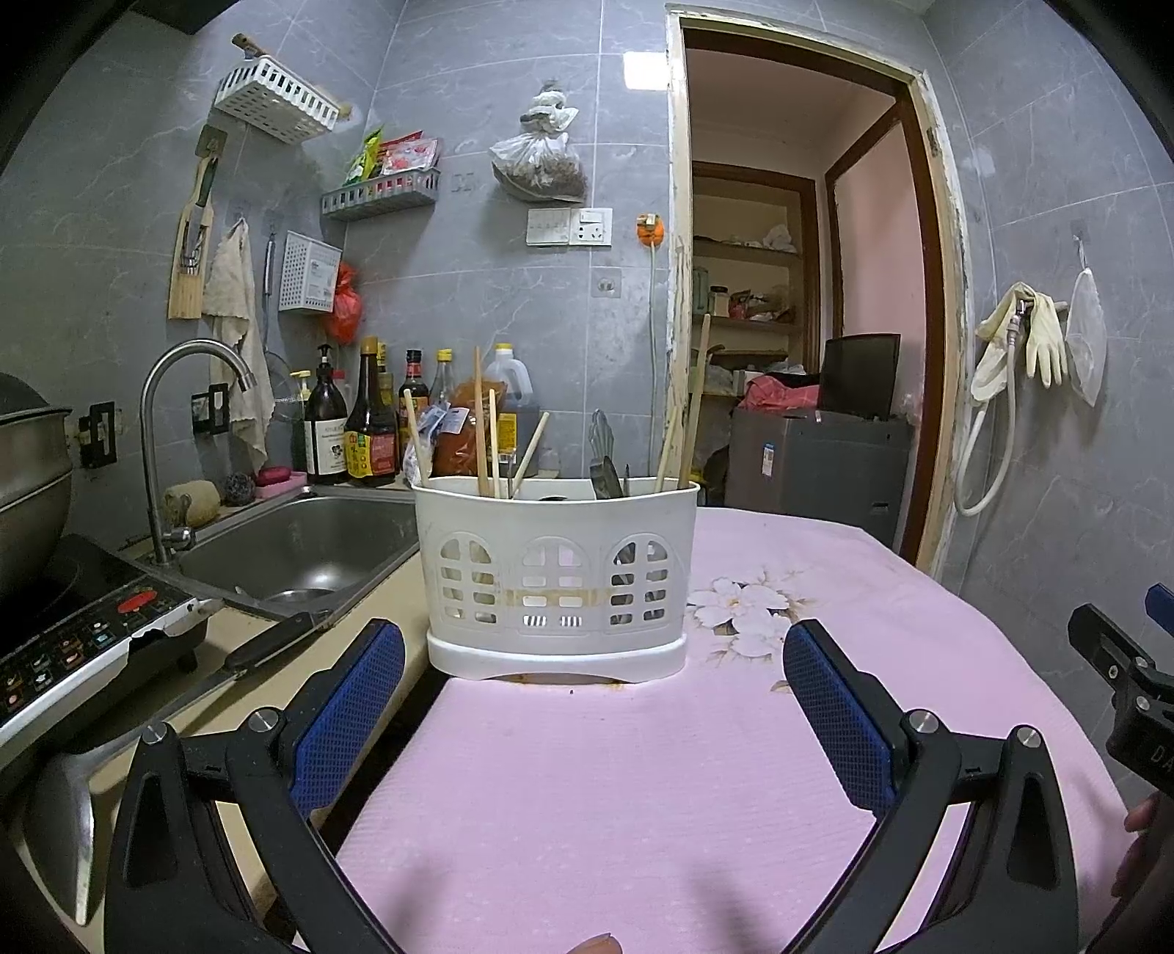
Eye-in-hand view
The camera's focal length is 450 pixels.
The side of the image the tap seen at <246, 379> must move toward to reach the white plastic utensil holder seen at <577, 584> is the right.
Along the camera's depth axis, the tap relative to the white plastic utensil holder seen at <577, 584> is farther.
The white plastic utensil holder seen at <577, 584> is the target; the vertical direction the tap needs to travel in the image is down.
